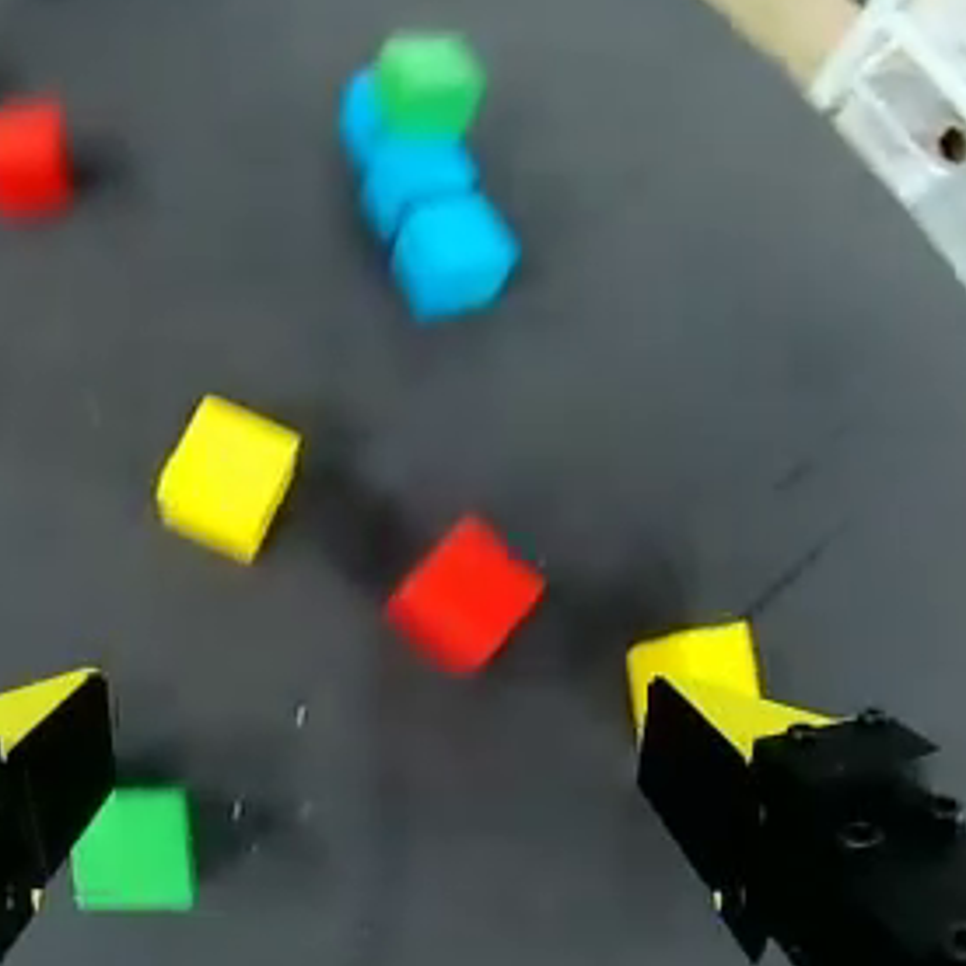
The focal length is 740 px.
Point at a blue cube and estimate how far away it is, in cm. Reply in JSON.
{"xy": [456, 253], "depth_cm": 25.1}
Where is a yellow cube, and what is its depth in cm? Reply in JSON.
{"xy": [222, 484], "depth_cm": 19.5}
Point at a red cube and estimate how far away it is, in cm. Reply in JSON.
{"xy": [470, 589], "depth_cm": 19.6}
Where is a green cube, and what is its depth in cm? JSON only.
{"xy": [138, 848], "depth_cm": 14.8}
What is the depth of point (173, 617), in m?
0.20
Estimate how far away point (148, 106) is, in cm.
29.7
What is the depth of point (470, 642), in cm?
19.0
